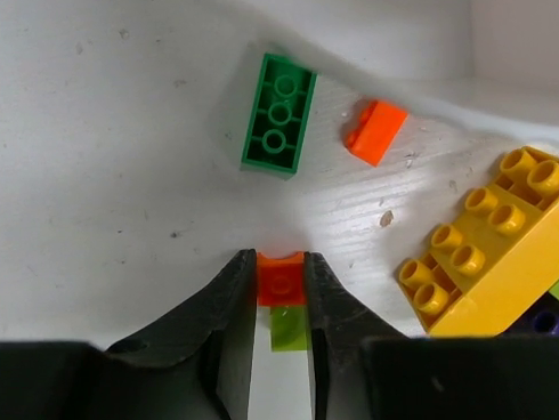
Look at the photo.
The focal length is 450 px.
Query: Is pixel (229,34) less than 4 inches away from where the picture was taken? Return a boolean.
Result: false
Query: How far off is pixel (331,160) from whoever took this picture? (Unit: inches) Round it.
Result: Roughly 6 inches from the viewpoint.
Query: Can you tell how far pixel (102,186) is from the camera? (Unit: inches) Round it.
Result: Roughly 6 inches.
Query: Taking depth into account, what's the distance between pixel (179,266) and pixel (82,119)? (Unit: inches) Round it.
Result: Best guess: 2 inches.
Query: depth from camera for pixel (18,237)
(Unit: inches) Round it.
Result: Approximately 6 inches.
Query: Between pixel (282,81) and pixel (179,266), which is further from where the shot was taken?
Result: Probably pixel (179,266).
